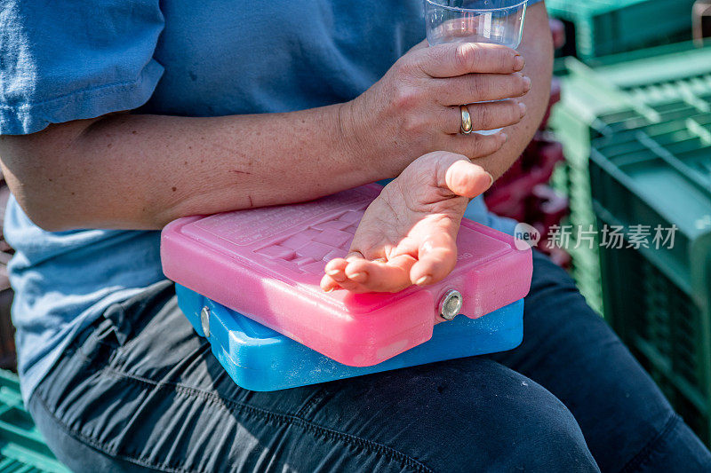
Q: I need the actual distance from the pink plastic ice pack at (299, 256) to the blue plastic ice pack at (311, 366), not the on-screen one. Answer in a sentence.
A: The distance from the pink plastic ice pack at (299, 256) to the blue plastic ice pack at (311, 366) is 82 mm.
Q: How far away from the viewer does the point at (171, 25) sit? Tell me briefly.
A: The depth of the point at (171, 25) is 798 mm.
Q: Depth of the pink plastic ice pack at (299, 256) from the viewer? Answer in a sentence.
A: The camera is separated from the pink plastic ice pack at (299, 256) by 751 mm.
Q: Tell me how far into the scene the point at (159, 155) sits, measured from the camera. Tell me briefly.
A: The depth at the point at (159, 155) is 795 mm.
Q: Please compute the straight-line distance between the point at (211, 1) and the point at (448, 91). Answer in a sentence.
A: The estimated distance from the point at (448, 91) to the point at (211, 1) is 192 mm.
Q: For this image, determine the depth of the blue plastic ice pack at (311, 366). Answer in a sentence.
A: The camera is separated from the blue plastic ice pack at (311, 366) by 715 mm.
